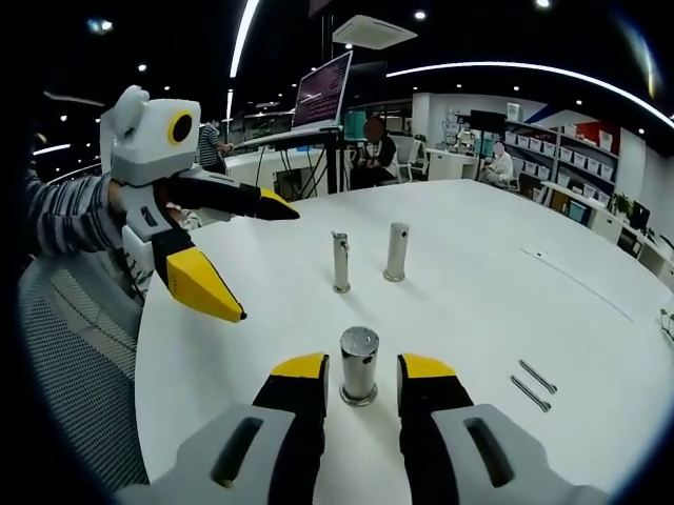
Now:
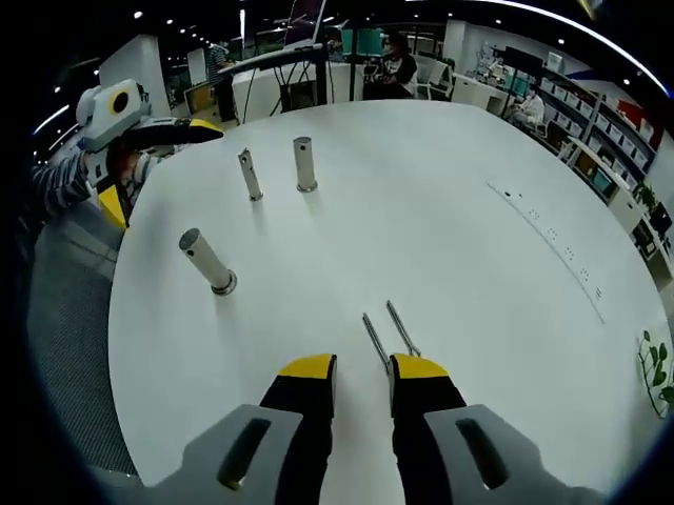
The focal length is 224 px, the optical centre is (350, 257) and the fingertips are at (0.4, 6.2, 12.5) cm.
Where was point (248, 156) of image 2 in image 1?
[345, 240]
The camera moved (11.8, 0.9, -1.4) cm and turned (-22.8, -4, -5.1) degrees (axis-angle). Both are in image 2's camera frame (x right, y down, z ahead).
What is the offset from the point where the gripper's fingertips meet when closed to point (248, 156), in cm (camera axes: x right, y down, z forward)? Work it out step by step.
Same point in image 1: (345, 240)
Lens distortion: too large to triangulate
Estimated depth ≈ 19.7 cm
Right of the camera ≈ -10.7 cm
Down from the camera ≈ -10.5 cm
From the fingertips = (right, down, depth) - fingertips = (-10.7, -10.5, 19.7) - (0.4, 6.2, 12.5) = (-11.1, -16.7, 7.2) cm
Between the fingers? no
